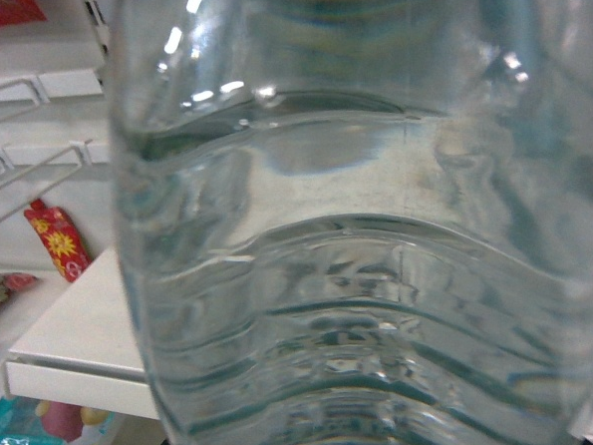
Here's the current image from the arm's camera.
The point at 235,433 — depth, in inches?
Depth: 3.4 inches.
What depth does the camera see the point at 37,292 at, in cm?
Somewhere near 76.7 centimetres.
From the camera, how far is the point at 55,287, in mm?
The camera is 772 millimetres from the point at 55,287.
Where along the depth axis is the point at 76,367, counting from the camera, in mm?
Estimated at 308 millimetres.
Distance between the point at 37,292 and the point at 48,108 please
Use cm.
About 37.6 centimetres, straight-line.
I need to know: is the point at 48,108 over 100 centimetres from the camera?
no
